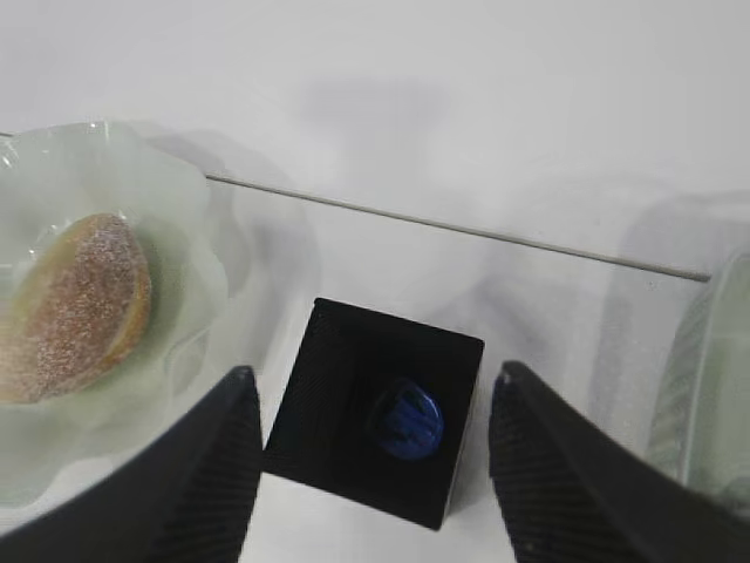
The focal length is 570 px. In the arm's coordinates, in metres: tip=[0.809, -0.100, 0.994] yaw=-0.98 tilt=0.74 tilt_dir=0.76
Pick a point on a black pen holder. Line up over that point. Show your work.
Black pen holder: pixel (376, 409)
Going straight down, the gripper lands at: (421, 411)
Error right in the image ≈ -0.025 m
Error up in the image ≈ 0.001 m
Image right, in the arm's axes = (cos(yaw), sin(yaw)) = (cos(-0.98), sin(-0.98)) = (0.557, -0.830)
Image up, in the arm's axes = (-sin(yaw), cos(yaw)) = (0.830, 0.557)
Move = error right × image right + error up × image up = -0.025 × (0.557, -0.830) + 0.001 × (0.830, 0.557) = (-0.013, 0.021) m
Goal = tip + move = (0.809, -0.100) + (-0.013, 0.021) = (0.796, -0.079) m
Distance to move = √((-0.013)² + 0.021²) = 0.025 m
Lined up before the move (within 0.02 m)? 0.025 ≥ 0.02, so no
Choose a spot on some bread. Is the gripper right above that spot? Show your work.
Bread: pixel (73, 304)
Going straight down, the gripper lands at: (421, 411)
Error right in the image ≈ -0.181 m
Error up in the image ≈ 0.057 m
Image right, in the arm's axes = (cos(yaw), sin(yaw)) = (cos(-0.98), sin(-0.98)) = (0.557, -0.830)
Image up, in the arm's axes = (-sin(yaw), cos(yaw)) = (0.830, 0.557)
Move = error right × image right + error up × image up = -0.181 × (0.557, -0.830) + 0.057 × (0.830, 0.557) = (-0.054, 0.182) m
Goal = tip + move = (0.809, -0.100) + (-0.054, 0.182) = (0.755, 0.082) m
Distance to move = √((-0.054)² + 0.182²) = 0.190 m
Lined up (within 0.02 m)? 0.190 ≥ 0.02, so no
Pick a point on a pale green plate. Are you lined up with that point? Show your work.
Pale green plate: pixel (200, 252)
Going straight down, the gripper lands at: (421, 411)
Error right in the image ≈ -0.121 m
Error up in the image ≈ 0.089 m
Image right, in the arm's axes = (cos(yaw), sin(yaw)) = (cos(-0.98), sin(-0.98)) = (0.557, -0.830)
Image up, in the arm's axes = (-sin(yaw), cos(yaw)) = (0.830, 0.557)
Move = error right × image right + error up × image up = -0.121 × (0.557, -0.830) + 0.089 × (0.830, 0.557) = (0.006, 0.150) m
Goal = tip + move = (0.809, -0.100) + (0.006, 0.150) = (0.815, 0.050) m
Distance to move = √(0.006² + 0.150²) = 0.150 m
Lined up (within 0.02 m)? 0.150 ≥ 0.02, so no
